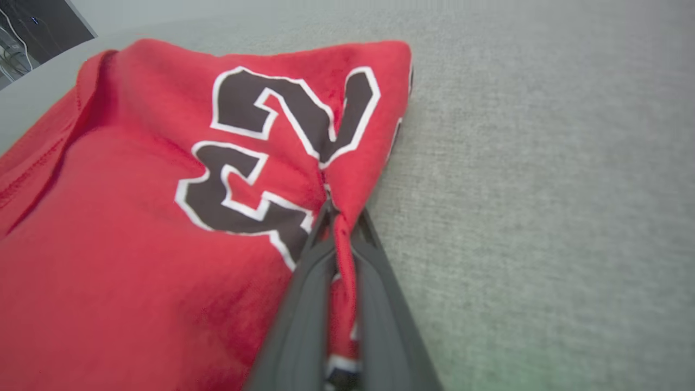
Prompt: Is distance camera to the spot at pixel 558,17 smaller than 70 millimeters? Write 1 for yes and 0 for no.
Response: 0

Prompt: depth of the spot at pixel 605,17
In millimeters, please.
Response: Approx. 143 millimeters.

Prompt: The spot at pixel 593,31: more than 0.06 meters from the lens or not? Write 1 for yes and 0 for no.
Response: 1

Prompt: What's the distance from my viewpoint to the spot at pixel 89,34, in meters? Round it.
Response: Approx. 0.80 meters.

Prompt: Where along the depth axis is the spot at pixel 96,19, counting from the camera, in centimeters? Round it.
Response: Approx. 76 centimeters.

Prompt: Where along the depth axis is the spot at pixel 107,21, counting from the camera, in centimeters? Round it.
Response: Approx. 76 centimeters.

